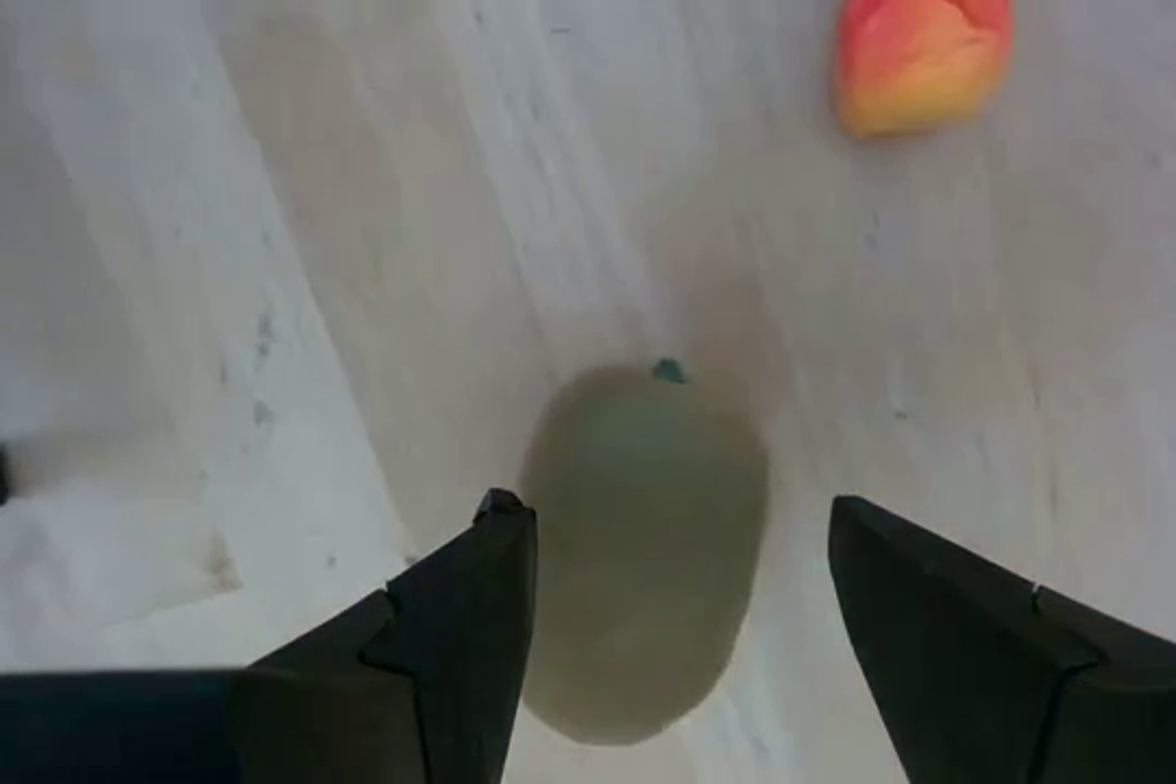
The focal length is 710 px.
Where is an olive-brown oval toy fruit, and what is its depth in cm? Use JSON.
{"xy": [643, 543], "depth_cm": 13.2}
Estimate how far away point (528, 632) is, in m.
0.098
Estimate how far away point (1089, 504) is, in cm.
13.9
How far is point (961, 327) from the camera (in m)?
0.136
